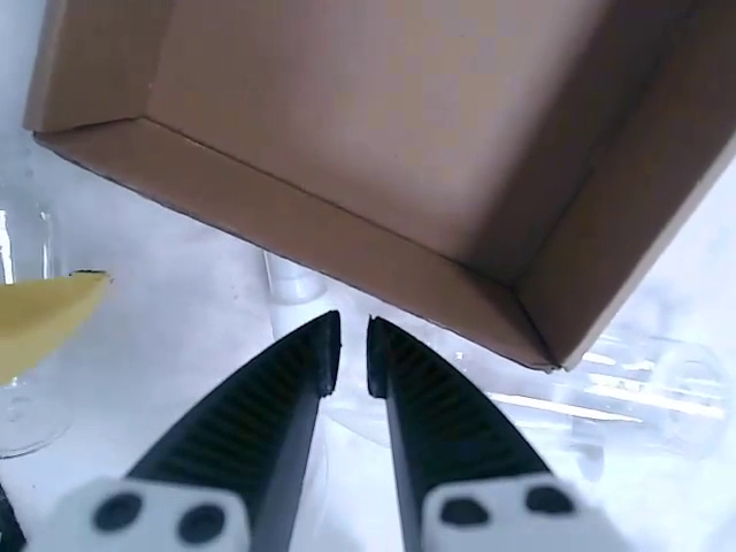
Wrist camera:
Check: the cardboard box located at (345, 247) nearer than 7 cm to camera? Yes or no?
no

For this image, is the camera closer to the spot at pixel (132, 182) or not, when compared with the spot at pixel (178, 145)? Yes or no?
yes

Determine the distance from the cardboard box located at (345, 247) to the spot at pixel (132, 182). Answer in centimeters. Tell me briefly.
They're about 6 cm apart.

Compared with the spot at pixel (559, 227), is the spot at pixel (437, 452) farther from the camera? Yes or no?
no

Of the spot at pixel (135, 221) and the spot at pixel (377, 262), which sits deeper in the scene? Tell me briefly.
I think the spot at pixel (135, 221).

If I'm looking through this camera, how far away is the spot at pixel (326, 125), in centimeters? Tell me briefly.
The camera is 17 cm from the spot at pixel (326, 125).

